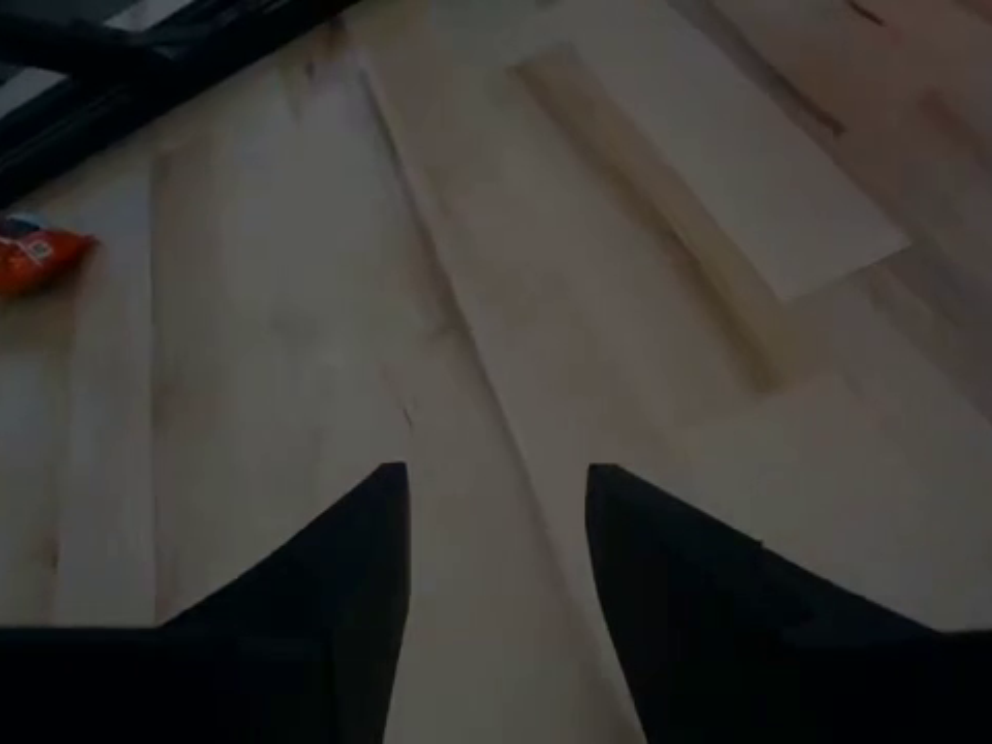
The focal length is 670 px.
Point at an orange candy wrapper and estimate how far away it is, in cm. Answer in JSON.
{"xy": [25, 255], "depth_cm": 33.8}
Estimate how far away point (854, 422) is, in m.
0.180
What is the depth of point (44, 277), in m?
0.370
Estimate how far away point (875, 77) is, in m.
0.234
